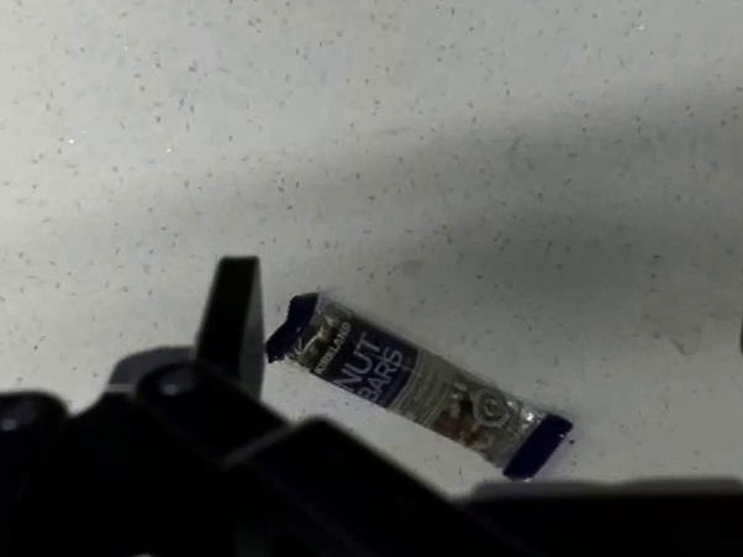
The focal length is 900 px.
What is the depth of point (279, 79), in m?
0.428
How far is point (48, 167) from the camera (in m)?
0.436
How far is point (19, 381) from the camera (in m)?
0.465
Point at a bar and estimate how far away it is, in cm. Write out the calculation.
Pixel: (419, 387)
Endpoints: (284, 321), (553, 451)
Size in the image = √((553 − 284)² + (451 − 321)²) = 299 px
Physical size ≈ 15.9 cm
Depth = focal length × physical size / size in the image = 900 × 15.9 / 299 = 47.9 cm
